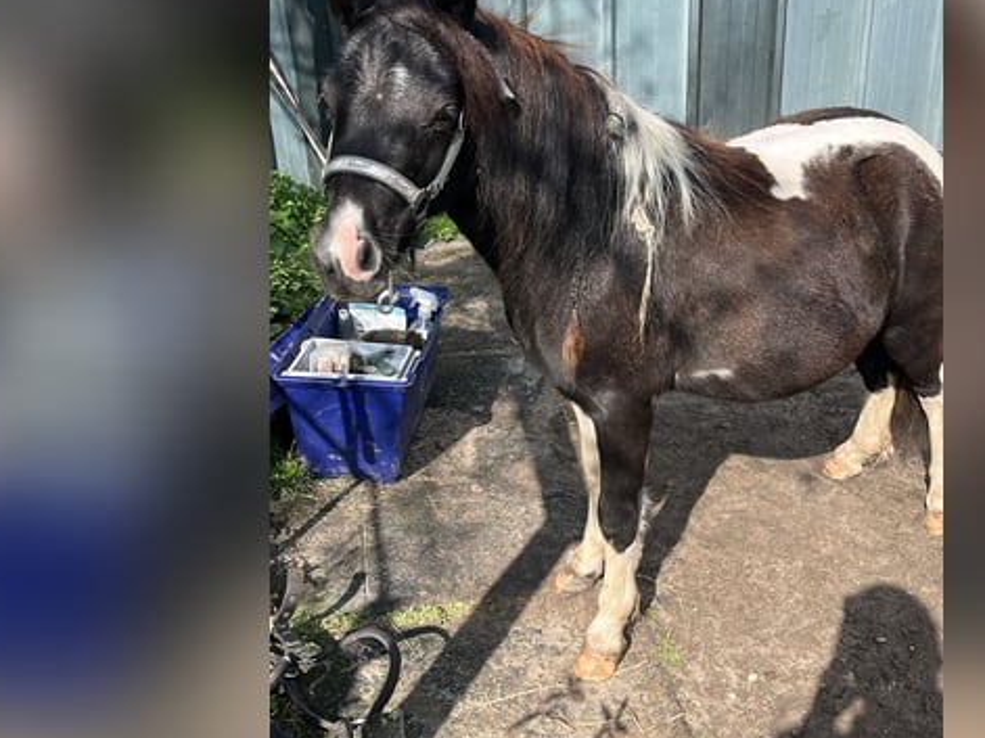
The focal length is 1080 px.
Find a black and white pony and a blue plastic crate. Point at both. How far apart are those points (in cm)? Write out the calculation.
Black and white pony: at (632, 241), depth ≈ 172.2 cm
Blue plastic crate: at (354, 402), depth ≈ 226.8 cm
Gap in the image plane ≈ 64.6 cm
Depth gap = 226.8 − 172.2 = 54.6 cm
Total distance = √(gap in the image plane² + depth gap²) = √(64.6² + 54.6²) = 84.6 cm
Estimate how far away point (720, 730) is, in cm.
172.4
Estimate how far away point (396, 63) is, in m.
1.433
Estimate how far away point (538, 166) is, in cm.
161.2
